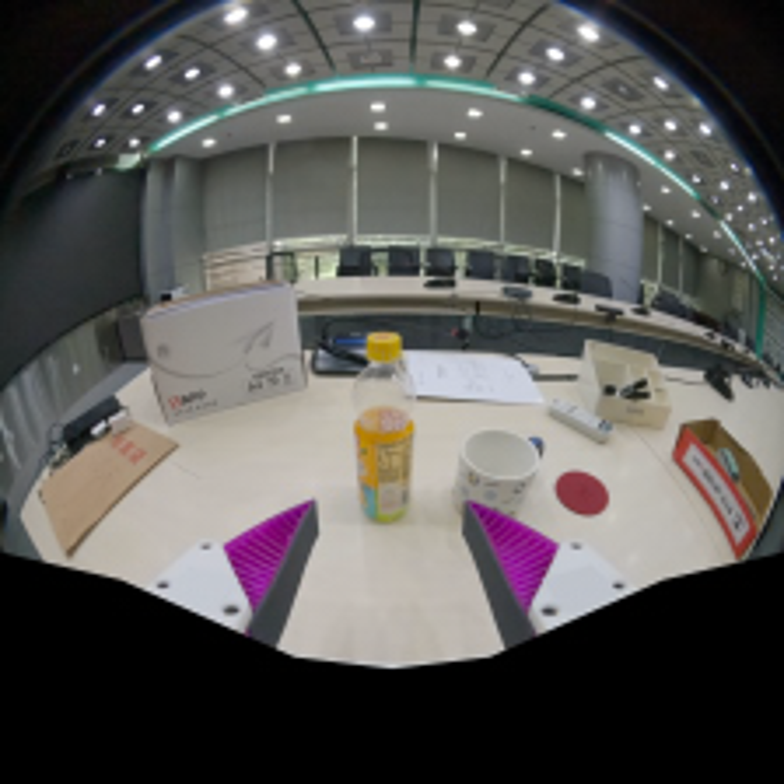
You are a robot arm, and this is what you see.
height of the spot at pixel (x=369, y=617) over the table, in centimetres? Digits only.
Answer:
0.0
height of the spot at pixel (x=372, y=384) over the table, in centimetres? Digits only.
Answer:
17.5
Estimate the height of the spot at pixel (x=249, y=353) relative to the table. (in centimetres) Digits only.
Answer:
10.9
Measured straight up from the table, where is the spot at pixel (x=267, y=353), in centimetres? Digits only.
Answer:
10.0
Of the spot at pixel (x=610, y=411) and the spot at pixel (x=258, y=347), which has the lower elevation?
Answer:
spot at pixel (x=610, y=411)
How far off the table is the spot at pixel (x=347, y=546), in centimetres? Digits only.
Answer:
0.0
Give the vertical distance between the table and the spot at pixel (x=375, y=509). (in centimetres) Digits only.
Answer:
2.6
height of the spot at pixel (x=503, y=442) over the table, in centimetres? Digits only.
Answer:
6.6
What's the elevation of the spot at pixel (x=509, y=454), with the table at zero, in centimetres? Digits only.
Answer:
5.1
